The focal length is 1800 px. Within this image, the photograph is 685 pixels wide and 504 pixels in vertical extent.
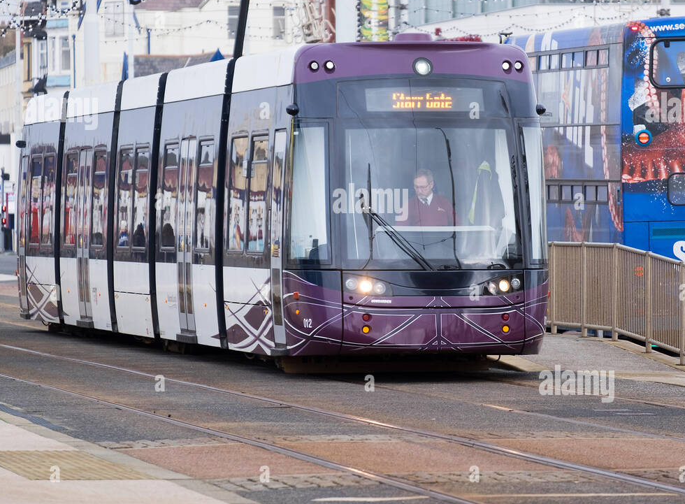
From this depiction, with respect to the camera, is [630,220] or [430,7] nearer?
[630,220]

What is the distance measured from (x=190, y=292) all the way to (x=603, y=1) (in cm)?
4164

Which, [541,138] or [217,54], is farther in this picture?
[217,54]

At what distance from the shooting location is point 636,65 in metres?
23.9

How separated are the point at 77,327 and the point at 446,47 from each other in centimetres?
1186

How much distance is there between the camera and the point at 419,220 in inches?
685

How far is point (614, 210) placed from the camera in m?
24.1

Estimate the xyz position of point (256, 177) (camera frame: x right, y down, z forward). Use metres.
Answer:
(-0.88, -0.77, 18.60)

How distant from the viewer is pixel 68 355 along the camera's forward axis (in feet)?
72.0

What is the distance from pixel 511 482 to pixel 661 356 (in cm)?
1118

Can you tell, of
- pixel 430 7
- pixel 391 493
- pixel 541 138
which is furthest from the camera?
pixel 430 7

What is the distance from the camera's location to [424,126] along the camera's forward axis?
17.6 meters

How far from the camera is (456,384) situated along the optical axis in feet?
58.6

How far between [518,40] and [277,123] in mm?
9982

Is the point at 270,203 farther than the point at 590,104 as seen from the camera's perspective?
No

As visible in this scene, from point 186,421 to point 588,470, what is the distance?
4016 mm

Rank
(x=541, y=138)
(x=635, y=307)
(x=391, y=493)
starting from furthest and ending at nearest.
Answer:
(x=635, y=307), (x=541, y=138), (x=391, y=493)

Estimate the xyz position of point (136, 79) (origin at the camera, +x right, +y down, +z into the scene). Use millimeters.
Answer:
(-2598, -2179, 22758)

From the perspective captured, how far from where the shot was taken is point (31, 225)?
87.5 ft

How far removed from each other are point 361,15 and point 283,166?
57.8m

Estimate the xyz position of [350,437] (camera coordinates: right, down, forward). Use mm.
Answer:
(58, 1334, 12936)

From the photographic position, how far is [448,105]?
58.1 feet

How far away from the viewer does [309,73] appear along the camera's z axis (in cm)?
1776
